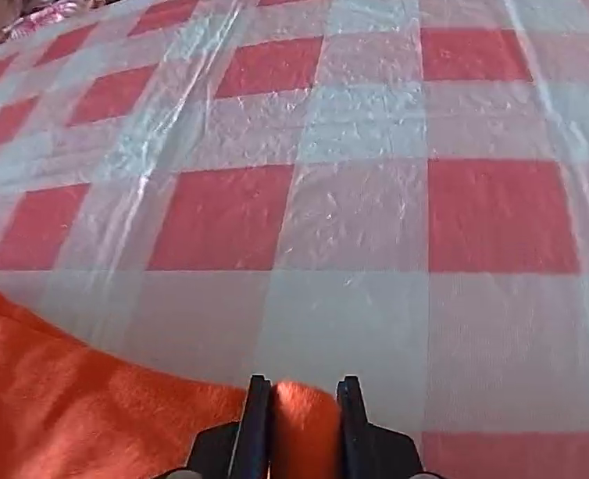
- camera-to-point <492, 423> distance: 0.128 metres
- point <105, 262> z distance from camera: 0.205 metres
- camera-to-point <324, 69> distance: 0.250 metres
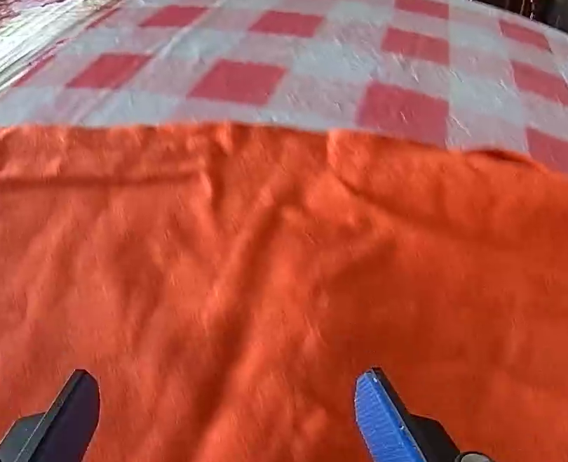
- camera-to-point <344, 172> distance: 0.200 metres
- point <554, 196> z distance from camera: 0.177 metres
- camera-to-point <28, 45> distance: 0.681 metres
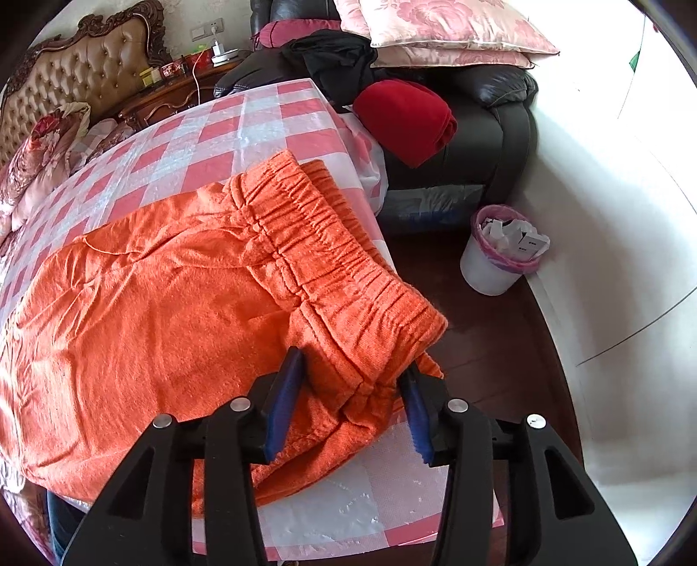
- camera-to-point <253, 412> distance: 0.071 metres
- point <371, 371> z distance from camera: 0.096 metres
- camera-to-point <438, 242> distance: 0.938 metres
